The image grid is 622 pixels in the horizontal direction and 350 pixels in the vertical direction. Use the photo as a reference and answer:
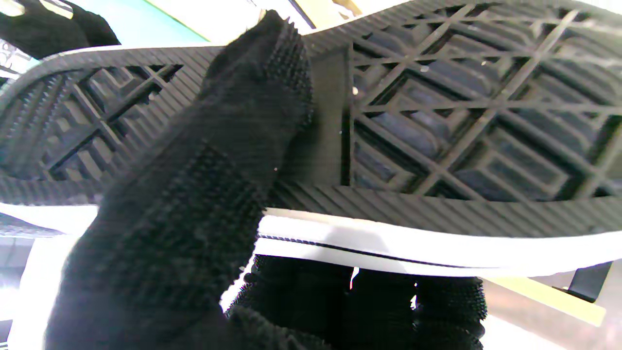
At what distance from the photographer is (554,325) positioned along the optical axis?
330 mm

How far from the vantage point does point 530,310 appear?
0.34 meters

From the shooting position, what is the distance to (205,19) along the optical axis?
0.35 meters

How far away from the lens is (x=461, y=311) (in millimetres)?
102

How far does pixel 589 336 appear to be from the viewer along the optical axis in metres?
0.31

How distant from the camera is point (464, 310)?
10.2 centimetres
